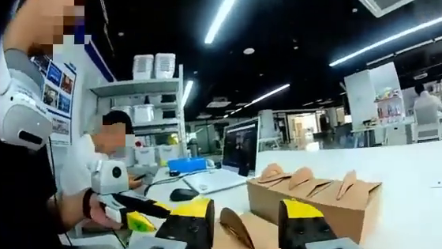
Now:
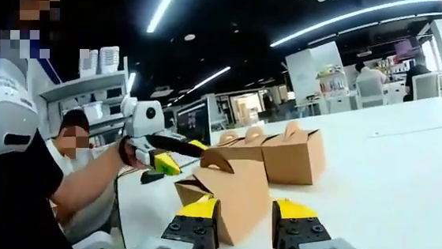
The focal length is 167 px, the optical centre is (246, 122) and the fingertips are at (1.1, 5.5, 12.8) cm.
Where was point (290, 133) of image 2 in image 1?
[347, 186]
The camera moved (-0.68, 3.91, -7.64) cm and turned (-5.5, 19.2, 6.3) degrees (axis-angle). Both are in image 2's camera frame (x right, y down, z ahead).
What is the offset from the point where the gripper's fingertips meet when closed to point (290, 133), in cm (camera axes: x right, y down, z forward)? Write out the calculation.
In image 1: (347, 186)
Lens distortion: too large to triangulate
Depth ~ 32.2 cm
Right of the camera ~ 8.9 cm
Down from the camera ~ 2.0 cm
From the fingertips = (right, down, depth) - fingertips = (8.9, 2.0, 32.2) - (1.1, 5.5, 12.8) = (7.8, -3.5, 19.4) cm
Is that point where the fingertips would close? no
